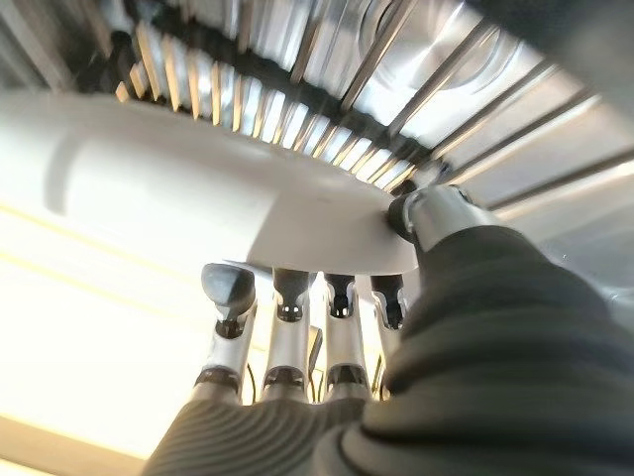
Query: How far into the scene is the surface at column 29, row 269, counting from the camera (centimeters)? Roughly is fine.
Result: ~41 centimeters
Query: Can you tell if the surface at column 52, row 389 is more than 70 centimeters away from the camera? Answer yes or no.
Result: no
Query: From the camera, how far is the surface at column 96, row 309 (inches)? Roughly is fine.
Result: ~17 inches
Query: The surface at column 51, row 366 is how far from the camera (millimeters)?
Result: ~398 millimeters
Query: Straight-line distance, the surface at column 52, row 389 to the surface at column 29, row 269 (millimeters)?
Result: ~163 millimeters
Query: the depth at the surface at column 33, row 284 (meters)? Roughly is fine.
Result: ~0.41 meters
